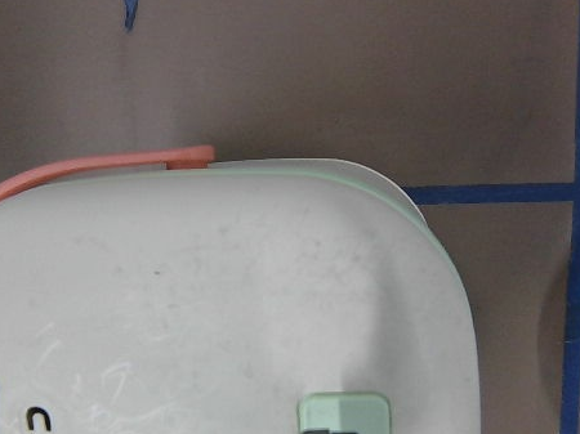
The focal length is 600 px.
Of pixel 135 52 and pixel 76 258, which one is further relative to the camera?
pixel 135 52

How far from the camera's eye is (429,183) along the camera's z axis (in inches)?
13.02

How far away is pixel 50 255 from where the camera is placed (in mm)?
174

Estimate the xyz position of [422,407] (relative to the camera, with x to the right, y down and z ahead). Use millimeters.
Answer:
(37, 53, 163)

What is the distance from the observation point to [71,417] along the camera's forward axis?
17.7 centimetres

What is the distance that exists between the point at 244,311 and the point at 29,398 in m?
0.074

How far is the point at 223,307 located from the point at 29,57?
266 millimetres

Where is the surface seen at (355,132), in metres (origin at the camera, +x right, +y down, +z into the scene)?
(0.036, -0.047, 0.333)

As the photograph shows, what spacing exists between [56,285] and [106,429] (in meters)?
0.046

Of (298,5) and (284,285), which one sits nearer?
(284,285)

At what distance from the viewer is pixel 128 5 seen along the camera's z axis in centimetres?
34.4

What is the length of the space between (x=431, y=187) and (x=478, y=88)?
5.7 centimetres

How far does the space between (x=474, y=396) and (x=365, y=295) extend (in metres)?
0.046

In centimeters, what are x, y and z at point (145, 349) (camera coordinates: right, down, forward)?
(-4.2, 3.8, 17.0)

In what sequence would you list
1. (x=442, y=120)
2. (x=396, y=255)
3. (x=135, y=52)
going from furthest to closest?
(x=135, y=52) > (x=442, y=120) > (x=396, y=255)

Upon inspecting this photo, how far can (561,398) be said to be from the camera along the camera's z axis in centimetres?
33.6

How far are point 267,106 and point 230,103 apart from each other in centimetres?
2.2

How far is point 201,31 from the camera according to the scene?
34.0cm

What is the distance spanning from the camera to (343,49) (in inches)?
12.92

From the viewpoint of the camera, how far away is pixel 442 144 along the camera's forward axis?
0.327 m

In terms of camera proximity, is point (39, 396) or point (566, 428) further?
point (566, 428)

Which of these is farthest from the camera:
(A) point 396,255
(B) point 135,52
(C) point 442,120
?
(B) point 135,52

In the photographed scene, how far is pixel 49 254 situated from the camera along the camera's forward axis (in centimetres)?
17.4
